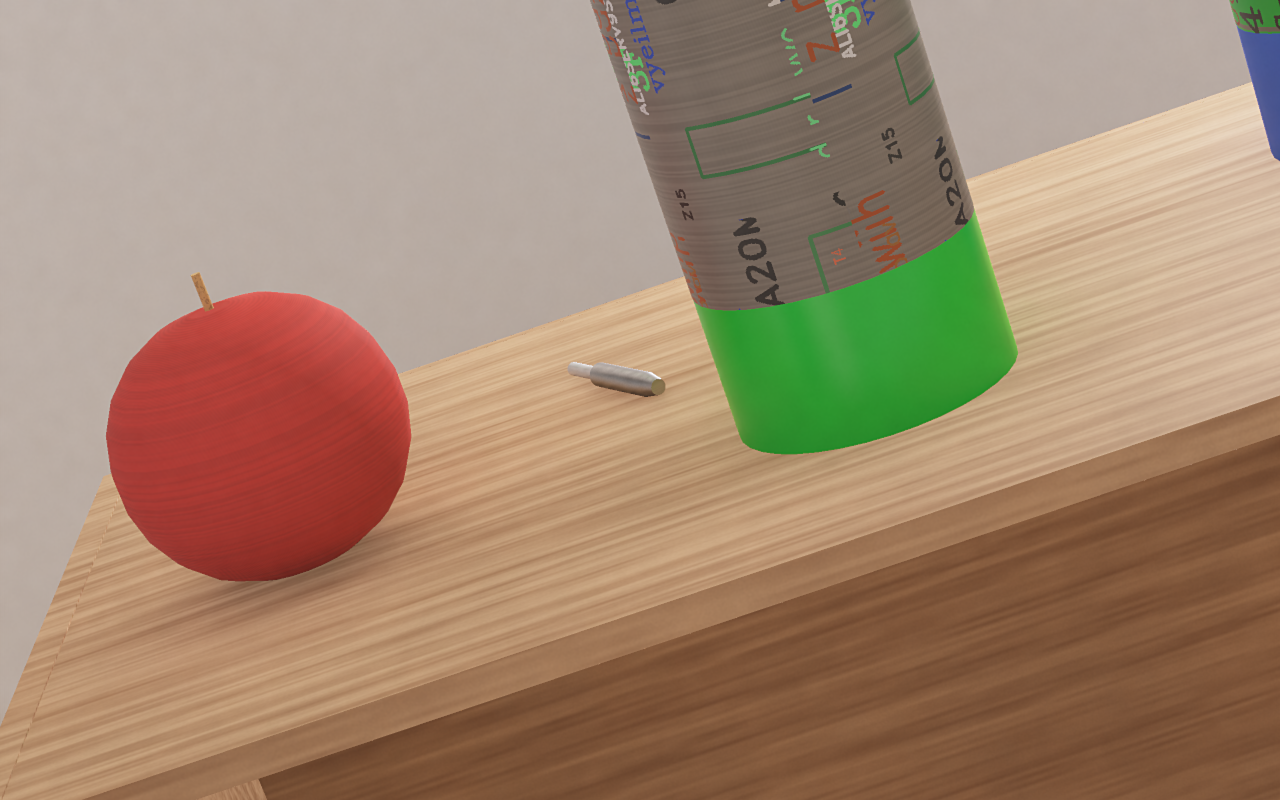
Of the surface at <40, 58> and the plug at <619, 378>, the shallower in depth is the plug at <619, 378>.
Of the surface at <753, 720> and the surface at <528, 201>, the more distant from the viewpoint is the surface at <528, 201>.
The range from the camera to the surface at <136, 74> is four hundred seventy-four centimetres.
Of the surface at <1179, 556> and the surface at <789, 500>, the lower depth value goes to the surface at <789, 500>.
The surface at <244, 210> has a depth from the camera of four hundred eighty-nine centimetres.
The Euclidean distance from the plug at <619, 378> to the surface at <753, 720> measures nineteen centimetres.
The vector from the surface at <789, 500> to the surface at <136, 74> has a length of four hundred twenty-one centimetres.
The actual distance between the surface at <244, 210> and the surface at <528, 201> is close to sixty-five centimetres.
